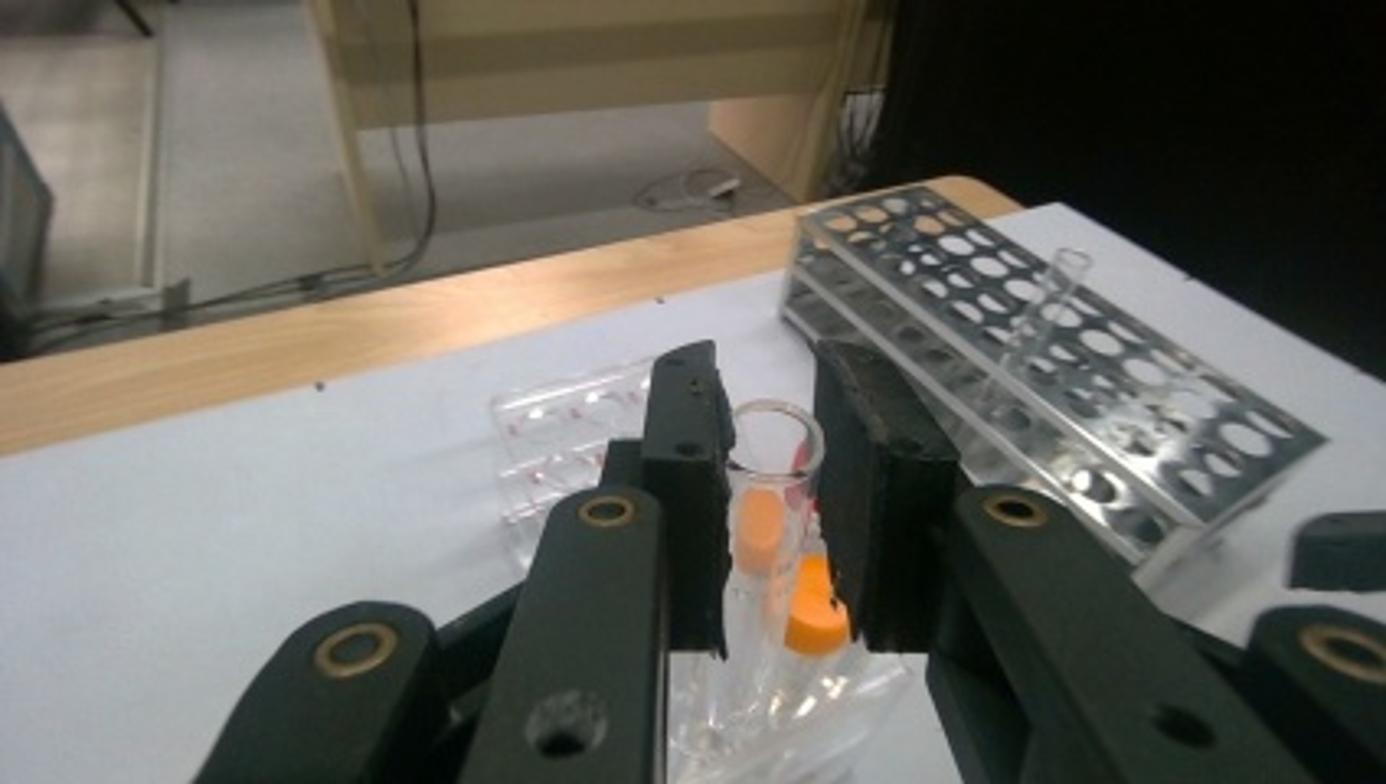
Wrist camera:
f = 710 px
Longest visible extent of the perforated metal rack at (1113, 416)?
23.8 cm

How much distance separates the camera from the perforated metal rack at (1113, 416)?
29.3 cm

